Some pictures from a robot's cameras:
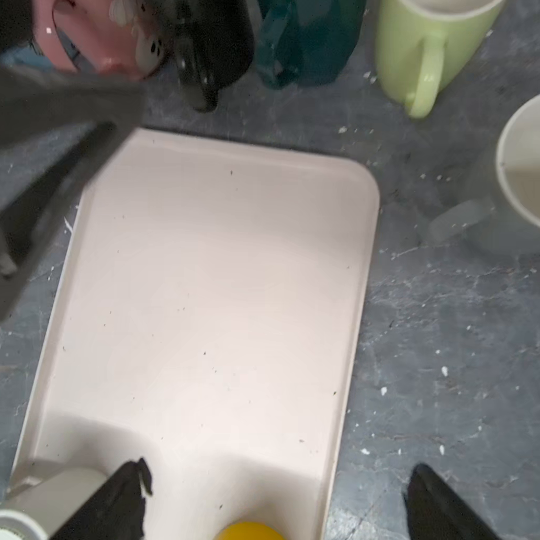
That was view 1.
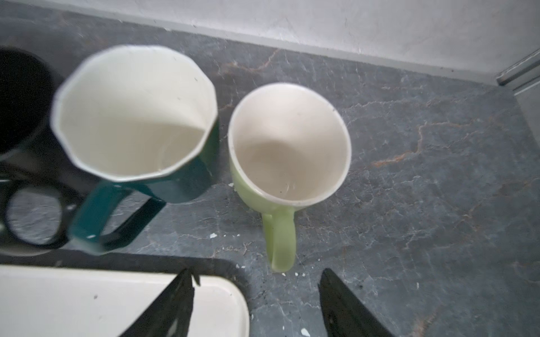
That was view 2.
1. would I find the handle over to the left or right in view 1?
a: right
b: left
a
